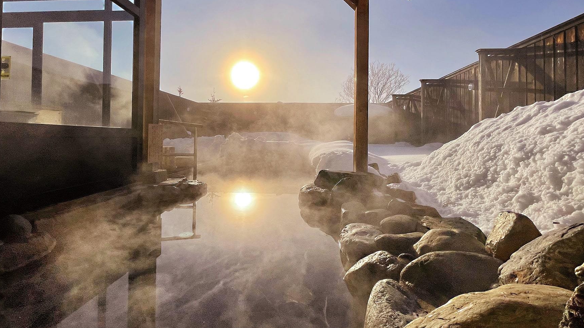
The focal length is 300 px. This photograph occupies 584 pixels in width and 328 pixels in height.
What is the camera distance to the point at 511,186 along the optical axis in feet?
10.1

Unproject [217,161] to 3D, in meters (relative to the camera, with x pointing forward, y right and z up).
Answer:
(9.95, -2.45, 0.08)

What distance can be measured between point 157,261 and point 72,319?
2.75ft

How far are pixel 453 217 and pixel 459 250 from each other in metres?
0.92

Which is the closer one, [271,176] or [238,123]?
[271,176]

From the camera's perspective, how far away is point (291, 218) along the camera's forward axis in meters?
3.96

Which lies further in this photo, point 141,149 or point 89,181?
point 141,149

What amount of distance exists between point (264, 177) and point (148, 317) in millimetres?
5807

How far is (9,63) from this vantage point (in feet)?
9.67

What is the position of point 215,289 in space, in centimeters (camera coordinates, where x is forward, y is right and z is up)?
(211, -53, -86)

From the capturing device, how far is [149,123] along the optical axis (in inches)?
202

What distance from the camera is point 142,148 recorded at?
502 cm

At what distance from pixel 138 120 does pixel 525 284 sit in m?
5.21

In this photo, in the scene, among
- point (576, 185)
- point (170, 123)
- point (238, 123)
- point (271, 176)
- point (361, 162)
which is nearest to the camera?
point (576, 185)

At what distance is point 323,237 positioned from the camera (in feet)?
10.8

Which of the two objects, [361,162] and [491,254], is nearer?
[491,254]

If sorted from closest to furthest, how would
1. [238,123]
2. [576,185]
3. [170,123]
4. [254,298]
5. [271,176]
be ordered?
1. [254,298]
2. [576,185]
3. [170,123]
4. [271,176]
5. [238,123]

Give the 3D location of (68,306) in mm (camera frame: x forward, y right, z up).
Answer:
(1824, -1329, -847)

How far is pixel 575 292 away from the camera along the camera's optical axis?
0.89 m

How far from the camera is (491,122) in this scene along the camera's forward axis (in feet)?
16.0

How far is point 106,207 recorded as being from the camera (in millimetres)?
3713

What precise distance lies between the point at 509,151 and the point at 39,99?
5410mm

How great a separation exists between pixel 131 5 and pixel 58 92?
186 centimetres
